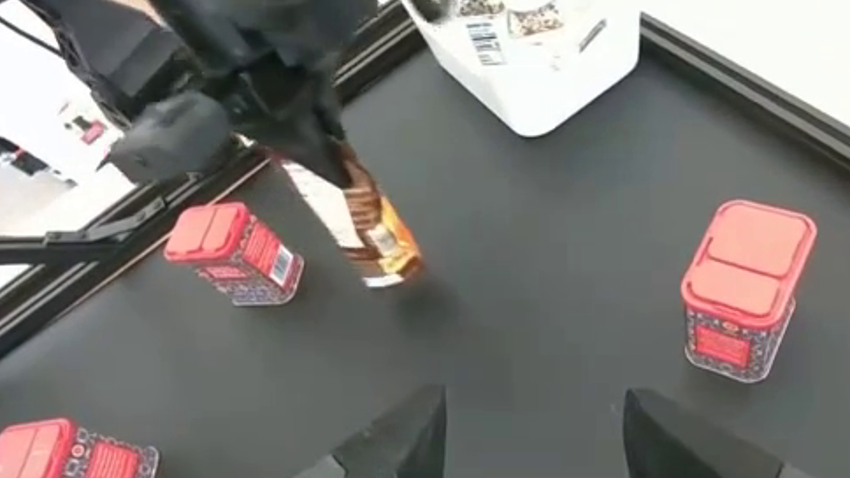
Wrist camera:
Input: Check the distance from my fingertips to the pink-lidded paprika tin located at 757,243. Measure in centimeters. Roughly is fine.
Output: around 21 centimeters
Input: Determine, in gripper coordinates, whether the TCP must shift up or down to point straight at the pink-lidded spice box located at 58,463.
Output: down
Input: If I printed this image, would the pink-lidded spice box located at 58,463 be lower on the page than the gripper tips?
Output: yes
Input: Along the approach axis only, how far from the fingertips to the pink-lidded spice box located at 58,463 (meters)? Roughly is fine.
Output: around 0.21 meters
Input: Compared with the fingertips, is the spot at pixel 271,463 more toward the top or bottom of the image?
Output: bottom
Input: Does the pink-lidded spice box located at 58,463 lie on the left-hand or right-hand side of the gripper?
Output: left
